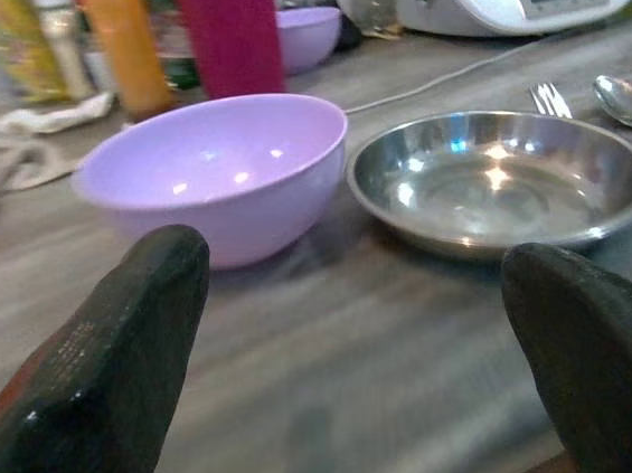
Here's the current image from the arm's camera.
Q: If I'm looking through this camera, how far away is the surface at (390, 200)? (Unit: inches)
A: 10.4 in
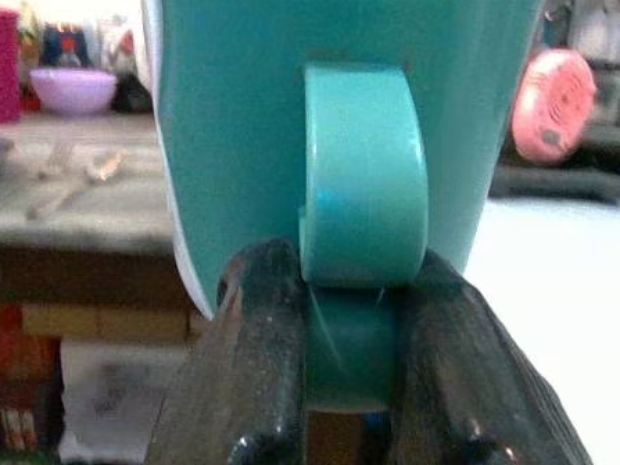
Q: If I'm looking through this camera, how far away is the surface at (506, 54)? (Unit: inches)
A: 3.8 in
